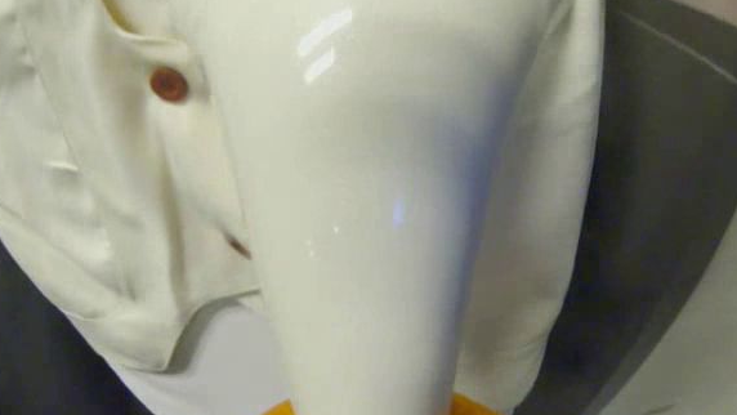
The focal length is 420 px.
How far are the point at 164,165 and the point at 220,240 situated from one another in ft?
0.142

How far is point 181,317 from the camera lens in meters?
0.199

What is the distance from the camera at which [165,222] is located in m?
0.168

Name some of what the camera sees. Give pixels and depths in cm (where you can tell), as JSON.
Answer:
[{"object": "cream shirt", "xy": [38, 130], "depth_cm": 15.7}, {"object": "steamer", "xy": [374, 172]}]

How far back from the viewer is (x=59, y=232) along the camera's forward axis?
191 millimetres

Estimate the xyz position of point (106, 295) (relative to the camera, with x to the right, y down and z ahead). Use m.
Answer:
(-0.154, 0.057, 0.209)

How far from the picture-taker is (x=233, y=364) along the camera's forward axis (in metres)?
0.216

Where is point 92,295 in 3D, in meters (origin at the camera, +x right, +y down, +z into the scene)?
(-0.168, 0.058, 0.211)

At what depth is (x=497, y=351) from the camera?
155 millimetres

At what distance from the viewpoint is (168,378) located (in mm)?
243

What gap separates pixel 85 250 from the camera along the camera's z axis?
0.631 feet

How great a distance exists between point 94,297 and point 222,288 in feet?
0.339

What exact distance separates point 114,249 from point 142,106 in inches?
3.44

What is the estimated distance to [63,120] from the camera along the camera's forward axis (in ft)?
0.482
